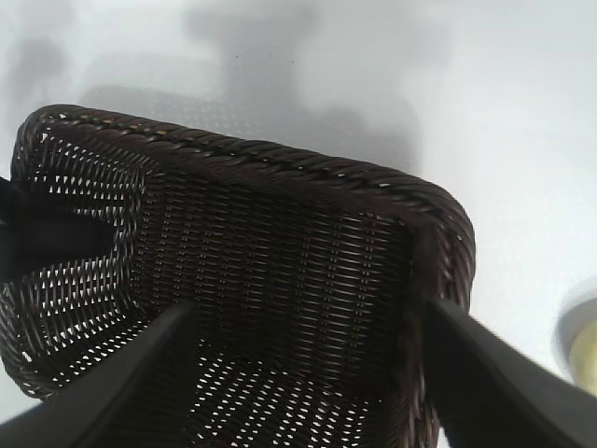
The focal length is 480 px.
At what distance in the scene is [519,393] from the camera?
0.254ft

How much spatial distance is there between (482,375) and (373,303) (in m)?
0.249

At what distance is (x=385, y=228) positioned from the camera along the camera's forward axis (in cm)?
33.4

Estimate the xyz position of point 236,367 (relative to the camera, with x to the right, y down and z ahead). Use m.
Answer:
(-0.049, 0.116, 0.362)

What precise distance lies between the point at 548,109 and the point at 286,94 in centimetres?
17.7

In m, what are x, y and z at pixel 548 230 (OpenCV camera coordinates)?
(0.153, 0.010, 0.301)

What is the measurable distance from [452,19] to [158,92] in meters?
0.235

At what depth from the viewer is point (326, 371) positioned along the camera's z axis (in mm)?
344

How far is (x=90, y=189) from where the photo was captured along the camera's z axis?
38.1cm

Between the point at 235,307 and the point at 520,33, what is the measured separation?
0.906 ft

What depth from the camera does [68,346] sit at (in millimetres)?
369

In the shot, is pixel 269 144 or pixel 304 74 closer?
pixel 269 144

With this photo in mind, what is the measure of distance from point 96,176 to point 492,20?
0.311 m

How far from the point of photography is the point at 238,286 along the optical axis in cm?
37.0

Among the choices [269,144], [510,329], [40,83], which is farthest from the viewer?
[40,83]

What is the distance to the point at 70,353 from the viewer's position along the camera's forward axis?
36.5cm

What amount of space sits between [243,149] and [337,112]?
0.115 meters

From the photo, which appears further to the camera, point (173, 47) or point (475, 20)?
point (173, 47)

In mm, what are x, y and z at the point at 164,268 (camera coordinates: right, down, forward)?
(-113, 45, 395)

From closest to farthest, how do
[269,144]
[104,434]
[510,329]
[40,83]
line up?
[104,434]
[269,144]
[510,329]
[40,83]

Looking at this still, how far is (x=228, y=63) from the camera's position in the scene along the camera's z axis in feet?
1.243

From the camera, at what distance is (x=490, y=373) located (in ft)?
0.280

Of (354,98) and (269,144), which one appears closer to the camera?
(269,144)
